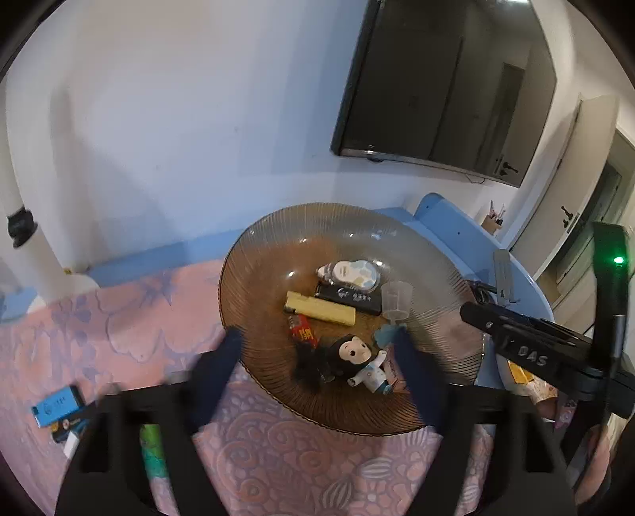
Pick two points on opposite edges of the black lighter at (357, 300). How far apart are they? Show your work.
Actual size ≈ 8.1 cm
Edges: (315, 293), (381, 304)
Apparent size = √((381 − 315)² + (304 − 293)²) = 67 px
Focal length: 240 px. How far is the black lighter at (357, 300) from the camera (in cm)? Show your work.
Distance = focal length × actual size / apparent size = 240 × 8.1 / 67 = 29.0 cm
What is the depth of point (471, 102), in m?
0.263
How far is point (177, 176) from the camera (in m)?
0.250
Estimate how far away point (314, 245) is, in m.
0.287
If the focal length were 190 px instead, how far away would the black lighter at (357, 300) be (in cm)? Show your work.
Distance = focal length × actual size / apparent size = 190 × 8.1 / 67 = 23.0 cm
